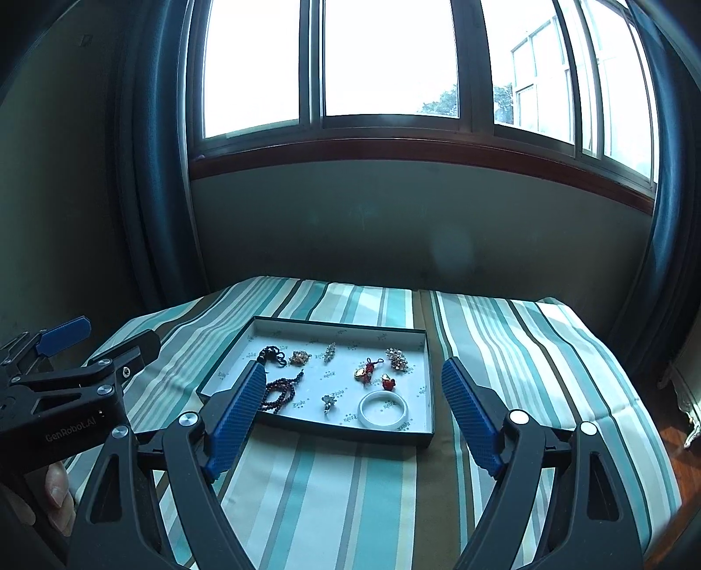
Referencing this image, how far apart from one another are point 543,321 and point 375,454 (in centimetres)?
52.5

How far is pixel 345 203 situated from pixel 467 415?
2.727 ft

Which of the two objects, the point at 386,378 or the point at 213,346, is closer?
the point at 386,378

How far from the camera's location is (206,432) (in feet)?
0.222

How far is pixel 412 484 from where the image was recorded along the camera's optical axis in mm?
245

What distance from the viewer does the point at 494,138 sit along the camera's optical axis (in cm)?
69.4

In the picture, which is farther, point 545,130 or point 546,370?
point 545,130

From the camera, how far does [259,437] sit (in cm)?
30.4

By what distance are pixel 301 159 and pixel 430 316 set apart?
63.5 centimetres

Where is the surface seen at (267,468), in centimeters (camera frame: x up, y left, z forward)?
(-21.4, 10.5, 26.4)

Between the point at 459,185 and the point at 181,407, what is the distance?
2.953ft

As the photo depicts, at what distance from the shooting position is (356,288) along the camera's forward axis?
682mm

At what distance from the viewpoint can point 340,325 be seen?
1.578ft

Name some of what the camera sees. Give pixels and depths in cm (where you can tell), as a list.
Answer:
- dark red bead bracelet (281, 390)
- shallow dark-edged tray (423, 354)
- gold brooch (300, 358): 43.3 cm
- white bangle (384, 409)
- table (351, 496): 23.8 cm

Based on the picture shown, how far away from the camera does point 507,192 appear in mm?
721

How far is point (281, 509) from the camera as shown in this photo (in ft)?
0.716

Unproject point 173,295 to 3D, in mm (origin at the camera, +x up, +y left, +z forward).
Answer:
(-6, 676, 845)

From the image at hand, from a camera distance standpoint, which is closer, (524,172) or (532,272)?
(524,172)
